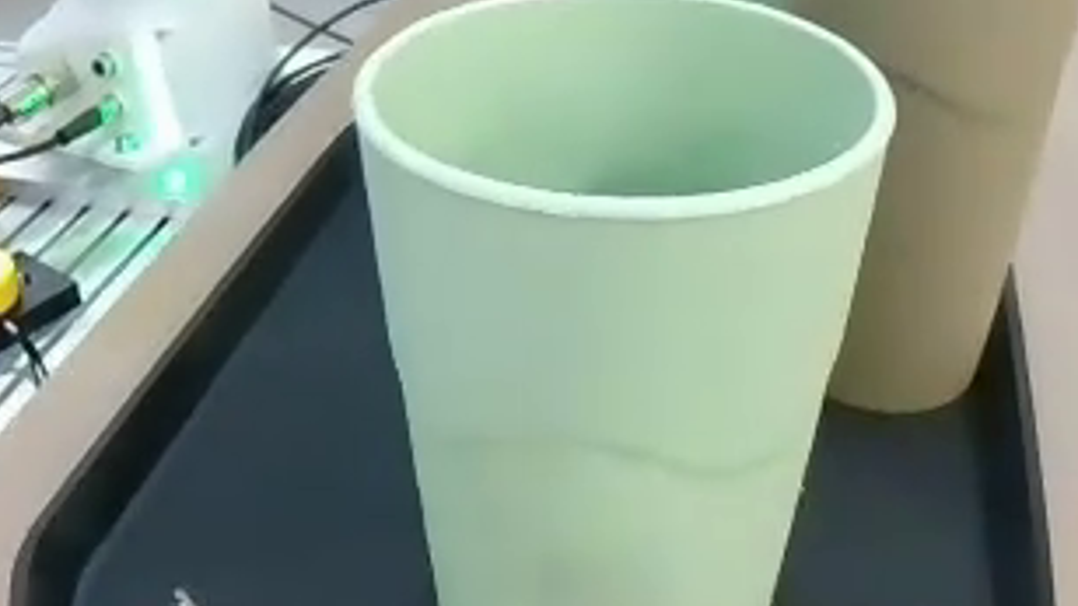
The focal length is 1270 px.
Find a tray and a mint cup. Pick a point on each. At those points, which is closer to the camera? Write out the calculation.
Tray: pixel (246, 481), depth ≈ 35.5 cm
Mint cup: pixel (649, 383), depth ≈ 18.4 cm
Compare the depths: 18.4 < 35.5
Closer to the camera: mint cup
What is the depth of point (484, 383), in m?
0.194
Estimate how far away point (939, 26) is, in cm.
29.6
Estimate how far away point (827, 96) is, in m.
0.218
